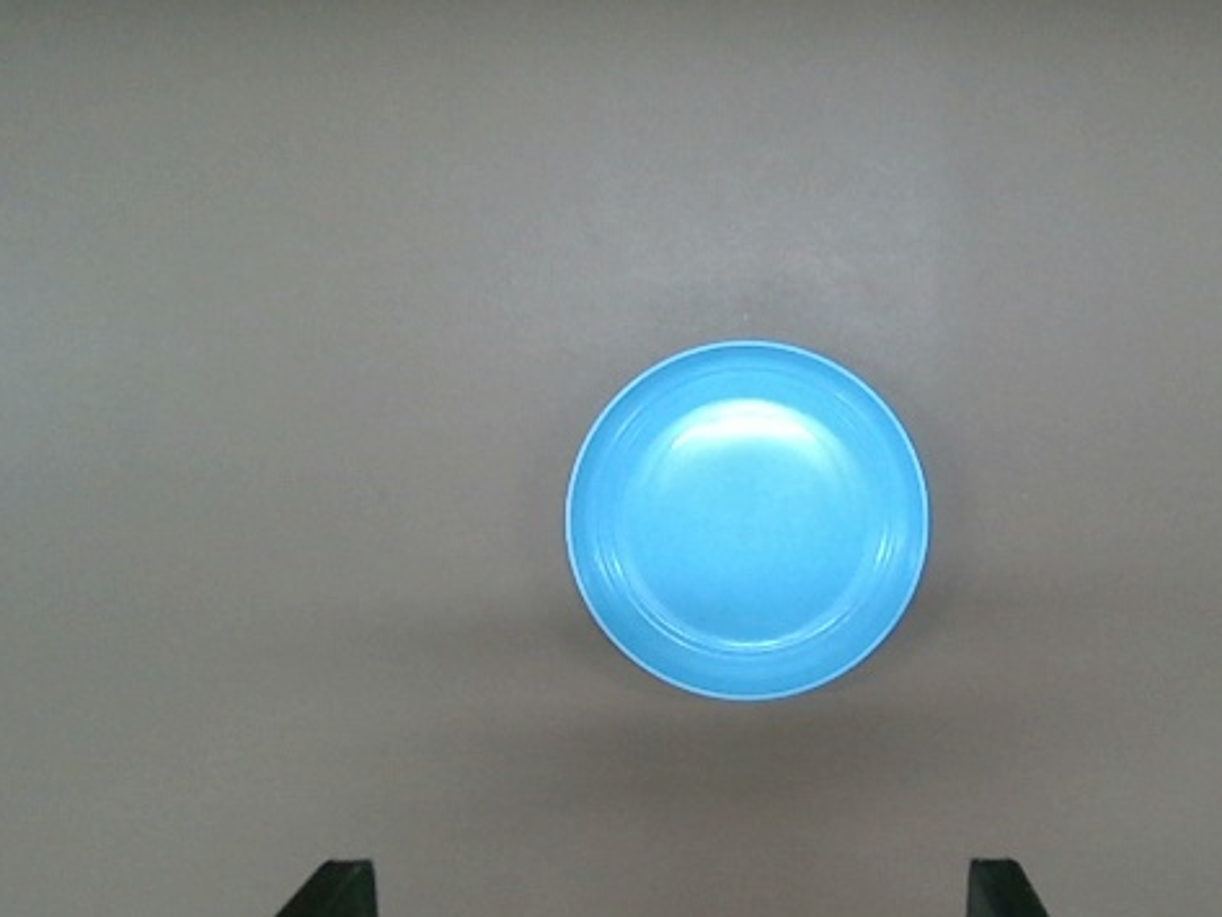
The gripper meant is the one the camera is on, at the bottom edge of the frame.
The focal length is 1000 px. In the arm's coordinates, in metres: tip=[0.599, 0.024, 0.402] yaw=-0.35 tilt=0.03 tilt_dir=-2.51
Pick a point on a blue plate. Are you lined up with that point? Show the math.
Blue plate: pixel (750, 520)
Spot straight below the gripper: (734, 529)
Error right in the picture ~ 0.009 m
Error up in the picture ~ 0.005 m
Picture right, in the arm's axes = (cos(yaw), sin(yaw)) = (cos(-0.35), sin(-0.35)) = (0.939, -0.343)
Picture up, in the arm's axes = (-sin(yaw), cos(yaw)) = (0.343, 0.939)
Move = error right * picture right + error up * picture up = 0.009 * (0.939, -0.343) + 0.005 * (0.343, 0.939) = (0.010, 0.002) m
Target = tip + move = (0.599, 0.024) + (0.010, 0.002) = (0.609, 0.026) m
Length of the move = sqrt(0.010**2 + 0.002**2) = 0.010 m
Lined up (within 0.02 m)? 0.010 < 0.02, so yes
